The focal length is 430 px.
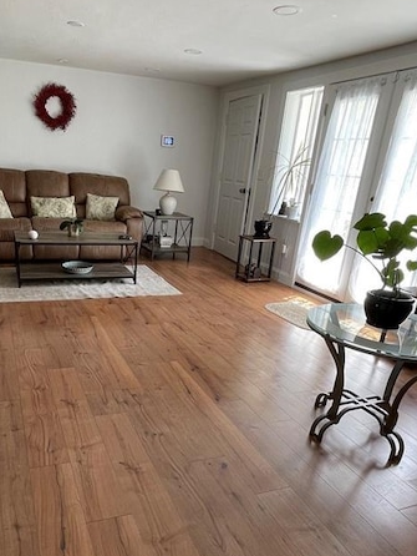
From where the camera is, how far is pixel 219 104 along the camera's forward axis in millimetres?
6711

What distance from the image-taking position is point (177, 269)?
5.31 m

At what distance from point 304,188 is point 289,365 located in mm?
2640

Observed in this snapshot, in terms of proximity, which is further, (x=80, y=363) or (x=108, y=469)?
(x=80, y=363)

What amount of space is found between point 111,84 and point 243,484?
568cm

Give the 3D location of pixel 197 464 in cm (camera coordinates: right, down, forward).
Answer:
(-5, 83, 178)

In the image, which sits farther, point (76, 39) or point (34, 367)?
point (76, 39)

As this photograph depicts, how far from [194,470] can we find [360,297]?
9.57 ft

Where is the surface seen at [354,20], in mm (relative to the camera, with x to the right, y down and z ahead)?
(967, -1723, 3448)

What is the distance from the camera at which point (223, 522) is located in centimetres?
147

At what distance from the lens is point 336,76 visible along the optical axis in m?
4.59

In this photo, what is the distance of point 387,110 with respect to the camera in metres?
4.04

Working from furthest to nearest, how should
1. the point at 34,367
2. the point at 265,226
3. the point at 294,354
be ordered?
the point at 265,226, the point at 294,354, the point at 34,367

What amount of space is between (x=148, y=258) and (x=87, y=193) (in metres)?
1.15

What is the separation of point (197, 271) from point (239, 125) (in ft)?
7.07

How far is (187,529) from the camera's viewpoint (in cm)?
142

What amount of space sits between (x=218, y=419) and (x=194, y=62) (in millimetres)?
4245

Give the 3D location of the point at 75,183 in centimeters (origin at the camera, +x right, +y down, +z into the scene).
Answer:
(-177, -118, 568)

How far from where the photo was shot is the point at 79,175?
576cm

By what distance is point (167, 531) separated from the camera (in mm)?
1392

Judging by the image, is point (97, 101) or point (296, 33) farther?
point (97, 101)

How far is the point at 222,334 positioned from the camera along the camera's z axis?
3389 mm

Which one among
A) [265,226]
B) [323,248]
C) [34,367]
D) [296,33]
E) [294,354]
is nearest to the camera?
[323,248]
